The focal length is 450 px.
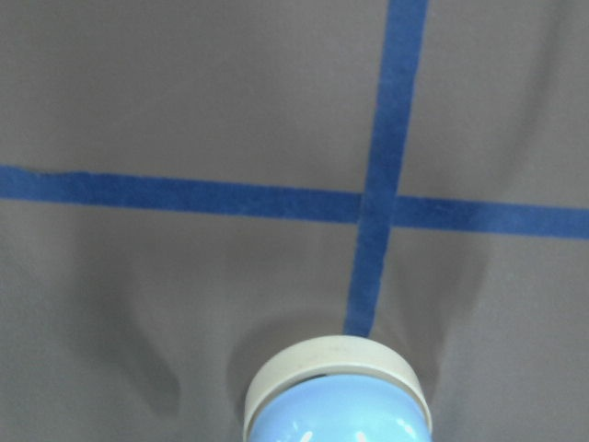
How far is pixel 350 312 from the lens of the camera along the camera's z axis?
0.168 meters

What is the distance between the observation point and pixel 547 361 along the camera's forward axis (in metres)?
0.179

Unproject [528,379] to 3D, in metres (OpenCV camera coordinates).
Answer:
(0.079, 0.064, 0.181)

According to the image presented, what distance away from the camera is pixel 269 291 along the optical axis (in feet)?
0.534

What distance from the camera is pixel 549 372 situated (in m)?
0.181

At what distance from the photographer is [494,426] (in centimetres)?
18.9

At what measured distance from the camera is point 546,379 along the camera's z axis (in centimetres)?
18.2

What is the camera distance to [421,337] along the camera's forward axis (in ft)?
0.567

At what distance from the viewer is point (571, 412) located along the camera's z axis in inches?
7.41

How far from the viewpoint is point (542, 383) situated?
182 mm
